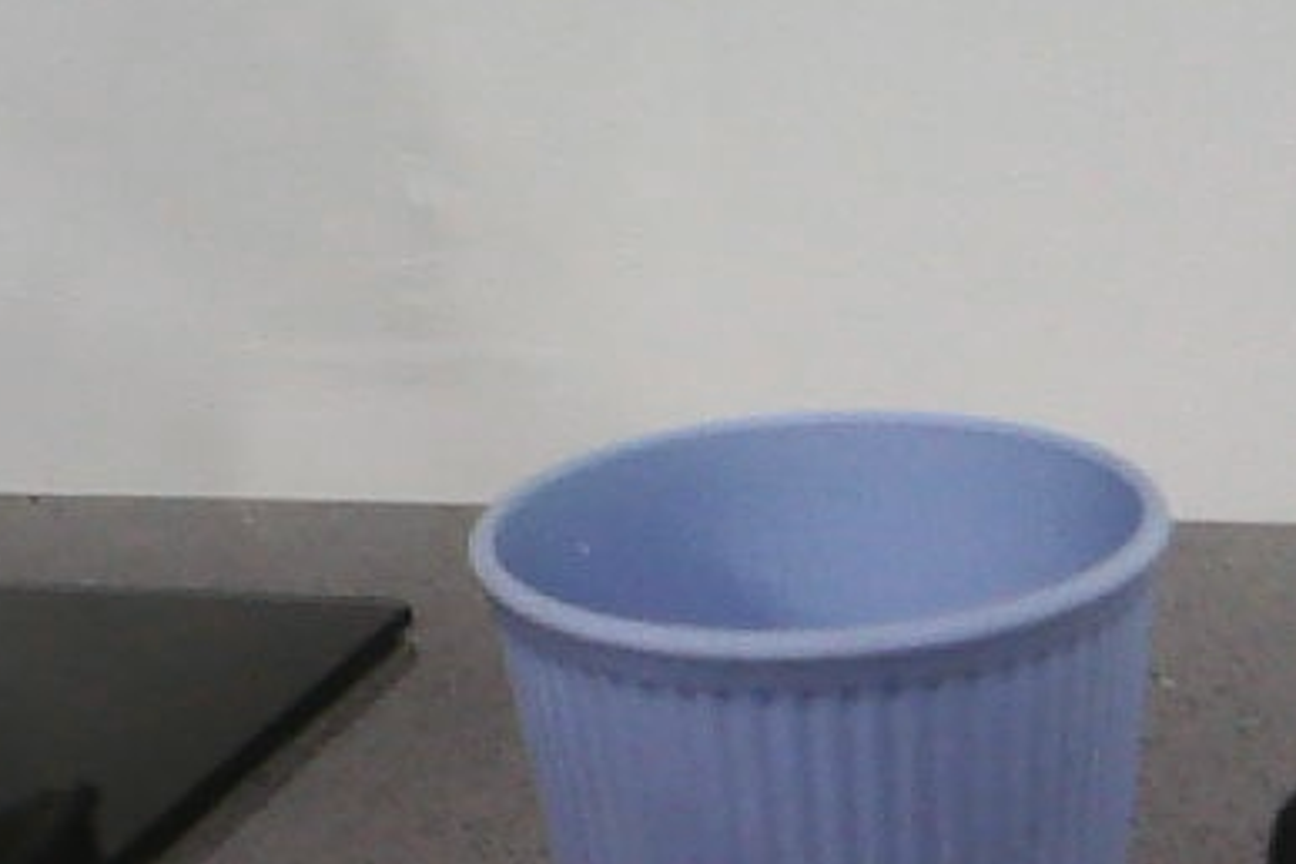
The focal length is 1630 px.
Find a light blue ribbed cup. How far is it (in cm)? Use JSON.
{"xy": [825, 795], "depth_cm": 16.7}
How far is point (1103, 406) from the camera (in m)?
0.493
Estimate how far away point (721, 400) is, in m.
0.529
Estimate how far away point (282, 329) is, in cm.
56.7
